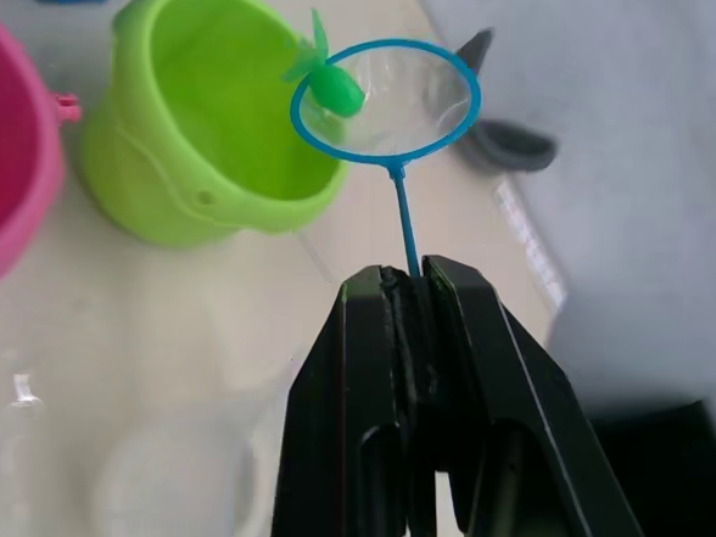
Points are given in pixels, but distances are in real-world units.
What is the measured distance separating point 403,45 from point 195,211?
11.4 cm

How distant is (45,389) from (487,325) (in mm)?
235

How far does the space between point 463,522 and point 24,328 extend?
235mm

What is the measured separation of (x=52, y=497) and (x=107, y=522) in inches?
1.09

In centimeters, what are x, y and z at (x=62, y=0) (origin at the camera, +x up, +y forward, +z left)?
(15.2, 26.8, 16.7)

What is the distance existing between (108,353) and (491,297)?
0.235 m

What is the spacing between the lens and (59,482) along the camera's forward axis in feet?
0.716

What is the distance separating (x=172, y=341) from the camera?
0.894 ft

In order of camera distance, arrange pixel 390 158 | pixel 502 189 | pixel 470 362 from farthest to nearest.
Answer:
pixel 502 189 > pixel 390 158 > pixel 470 362

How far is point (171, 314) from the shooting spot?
0.276 metres

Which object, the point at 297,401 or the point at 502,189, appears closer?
the point at 297,401

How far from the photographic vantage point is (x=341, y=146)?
181 mm

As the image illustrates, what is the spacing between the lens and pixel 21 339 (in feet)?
0.737

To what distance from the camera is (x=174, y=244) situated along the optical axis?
0.909 ft

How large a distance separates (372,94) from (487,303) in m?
0.127

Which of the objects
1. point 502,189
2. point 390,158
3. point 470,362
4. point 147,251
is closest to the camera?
point 470,362

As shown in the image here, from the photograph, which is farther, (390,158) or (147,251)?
(147,251)

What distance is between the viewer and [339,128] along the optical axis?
0.184 metres

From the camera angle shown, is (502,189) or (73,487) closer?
(73,487)

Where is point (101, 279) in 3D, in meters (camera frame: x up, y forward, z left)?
(-0.006, 0.252, 0.134)

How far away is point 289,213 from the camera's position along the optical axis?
225 mm

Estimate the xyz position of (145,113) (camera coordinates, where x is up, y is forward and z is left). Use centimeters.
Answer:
(6.1, 18.8, 8.4)

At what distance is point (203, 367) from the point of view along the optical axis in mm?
282
